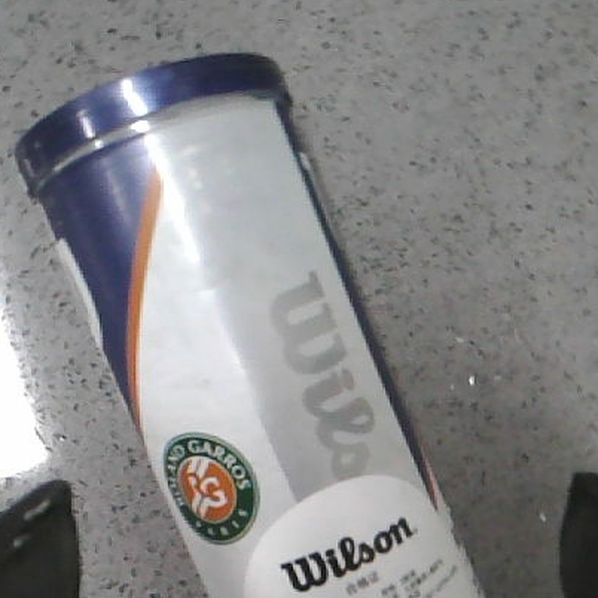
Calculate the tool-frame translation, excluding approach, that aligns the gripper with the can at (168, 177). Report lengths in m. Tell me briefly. You'd move 0.040 m left and 0.044 m up.
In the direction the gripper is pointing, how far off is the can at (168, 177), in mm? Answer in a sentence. Along the tool axis, the can at (168, 177) sits beyond the tool tip by 81 mm.
